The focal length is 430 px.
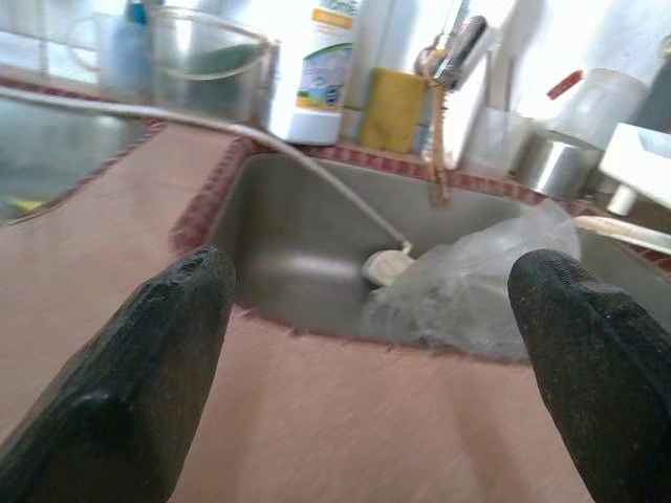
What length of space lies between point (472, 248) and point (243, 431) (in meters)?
0.373

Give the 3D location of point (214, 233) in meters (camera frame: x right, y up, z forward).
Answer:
(-0.071, 0.007, 0.249)

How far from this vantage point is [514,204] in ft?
1.641

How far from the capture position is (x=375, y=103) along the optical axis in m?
0.493

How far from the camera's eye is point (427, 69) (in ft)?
1.558

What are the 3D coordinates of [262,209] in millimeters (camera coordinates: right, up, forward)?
(-77, 38, 450)

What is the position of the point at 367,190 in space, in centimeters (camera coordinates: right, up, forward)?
(3.7, 6.1, 47.8)

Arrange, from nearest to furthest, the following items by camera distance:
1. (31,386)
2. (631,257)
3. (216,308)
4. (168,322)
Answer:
1. (168,322)
2. (216,308)
3. (31,386)
4. (631,257)

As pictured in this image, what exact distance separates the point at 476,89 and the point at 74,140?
42.5 cm

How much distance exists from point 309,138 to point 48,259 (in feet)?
1.009

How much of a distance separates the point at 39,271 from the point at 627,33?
2.086 ft

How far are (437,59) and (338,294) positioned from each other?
28.6 cm

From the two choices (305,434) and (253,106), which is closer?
(305,434)

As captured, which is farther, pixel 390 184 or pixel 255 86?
pixel 390 184

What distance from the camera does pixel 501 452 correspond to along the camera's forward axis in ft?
0.453

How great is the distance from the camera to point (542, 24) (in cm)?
49.9

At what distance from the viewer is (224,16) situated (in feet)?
1.540

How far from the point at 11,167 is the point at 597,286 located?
52.7 centimetres

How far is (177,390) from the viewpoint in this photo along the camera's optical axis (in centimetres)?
6.9

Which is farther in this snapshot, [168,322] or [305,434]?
[305,434]

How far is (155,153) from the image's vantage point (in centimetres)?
32.5

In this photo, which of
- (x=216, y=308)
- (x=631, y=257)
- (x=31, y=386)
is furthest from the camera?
(x=631, y=257)

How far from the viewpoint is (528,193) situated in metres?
0.508
